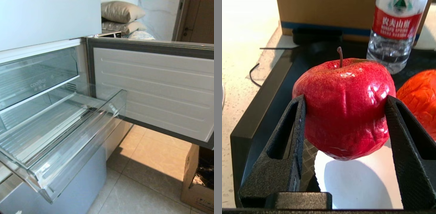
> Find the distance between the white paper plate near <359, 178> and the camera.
18.8 cm.
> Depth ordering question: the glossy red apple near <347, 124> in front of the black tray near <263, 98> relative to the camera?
Yes.
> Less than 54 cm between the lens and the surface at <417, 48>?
Yes.
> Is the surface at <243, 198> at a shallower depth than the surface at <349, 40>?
Yes.
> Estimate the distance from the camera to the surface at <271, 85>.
25.0 cm.
